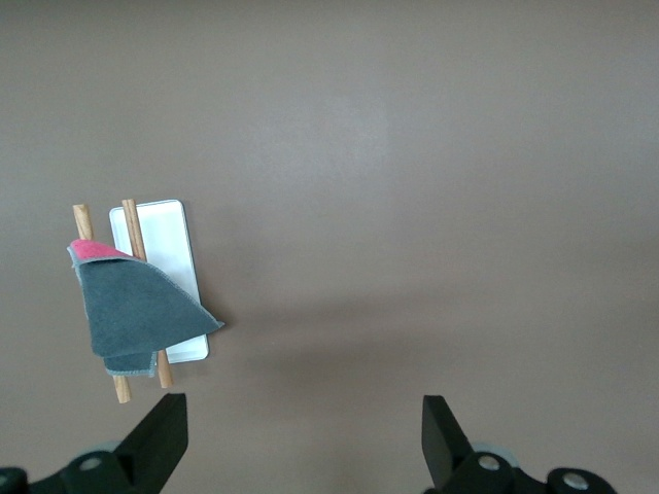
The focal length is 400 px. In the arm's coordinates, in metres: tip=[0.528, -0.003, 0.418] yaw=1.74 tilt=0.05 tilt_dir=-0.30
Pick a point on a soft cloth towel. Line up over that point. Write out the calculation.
Soft cloth towel: at (140, 314)
Where the gripper would land: (332, 256)
Gap right in the image ≈ -0.228 m
Gap up in the image ≈ -0.050 m
Image right, in the arm's axes = (cos(yaw), sin(yaw)) = (cos(1.74), sin(1.74)) = (-0.168, 0.986)
Image up, in the arm's axes = (-sin(yaw), cos(yaw)) = (-0.986, -0.168)
Move = gap right × image right + gap up × image up = -0.228 × (-0.168, 0.986) + (-0.050) × (-0.986, -0.168) = (0.088, -0.216) m
Target = tip + move = (0.528, -0.003) + (0.088, -0.216) = (0.616, -0.219) m
Length of the move = √(0.088² + (-0.216)²) = 0.233 m
Lined up before the move (within 0.02 m)? 0.233 ≥ 0.02, so no
